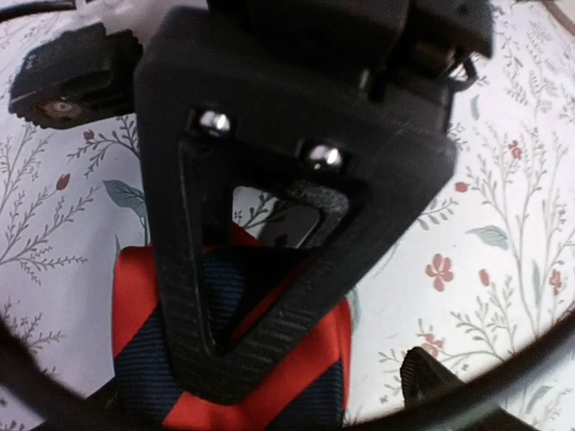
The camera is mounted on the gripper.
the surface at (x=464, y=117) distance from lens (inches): 6.2
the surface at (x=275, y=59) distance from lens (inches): 1.9
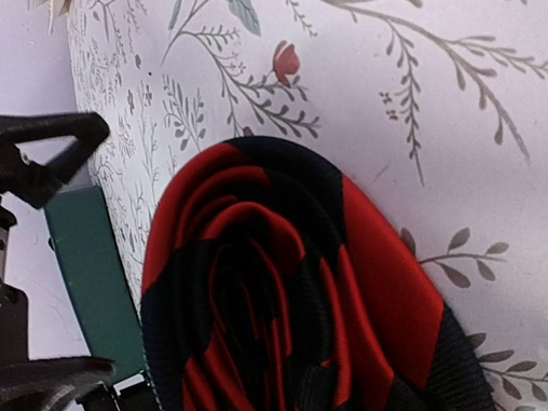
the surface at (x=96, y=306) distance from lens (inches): 17.6
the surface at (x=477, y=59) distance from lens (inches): 2.0
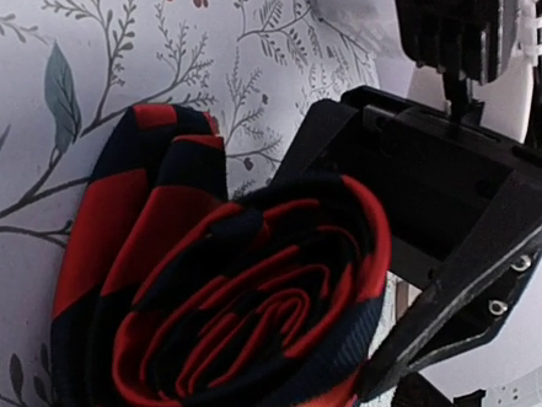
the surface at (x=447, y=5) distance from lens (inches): 4.2
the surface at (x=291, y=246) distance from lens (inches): 3.8
